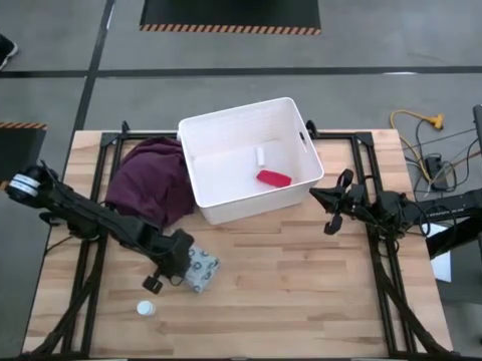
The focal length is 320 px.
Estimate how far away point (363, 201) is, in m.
0.847
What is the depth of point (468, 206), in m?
0.796
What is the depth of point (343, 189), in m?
0.865
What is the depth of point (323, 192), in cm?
87.3
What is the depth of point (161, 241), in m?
0.776
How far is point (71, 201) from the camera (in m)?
0.680
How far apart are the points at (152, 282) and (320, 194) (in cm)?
51.1
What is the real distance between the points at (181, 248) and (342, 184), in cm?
47.4
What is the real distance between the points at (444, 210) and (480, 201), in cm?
8.1
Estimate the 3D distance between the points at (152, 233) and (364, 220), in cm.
55.3
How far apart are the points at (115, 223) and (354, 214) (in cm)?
60.4
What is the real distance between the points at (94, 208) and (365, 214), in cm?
66.8
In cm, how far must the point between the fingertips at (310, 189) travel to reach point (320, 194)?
3.1
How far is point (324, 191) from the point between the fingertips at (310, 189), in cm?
3.7
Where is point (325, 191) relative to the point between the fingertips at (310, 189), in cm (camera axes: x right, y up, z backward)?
3.8, -0.5, 1.1
